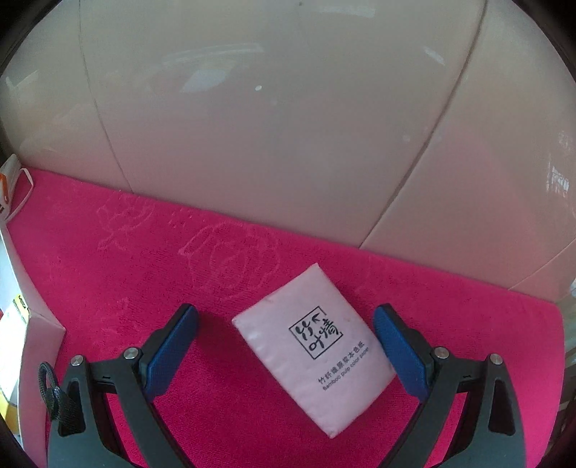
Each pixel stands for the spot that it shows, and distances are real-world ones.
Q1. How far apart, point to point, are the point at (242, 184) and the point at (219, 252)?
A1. 44 millimeters.

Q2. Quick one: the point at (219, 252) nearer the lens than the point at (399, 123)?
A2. No.

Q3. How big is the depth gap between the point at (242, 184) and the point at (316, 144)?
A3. 33 millimeters.

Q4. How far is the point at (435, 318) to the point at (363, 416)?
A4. 81 millimeters.

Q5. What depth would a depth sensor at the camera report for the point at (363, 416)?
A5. 89 millimeters.

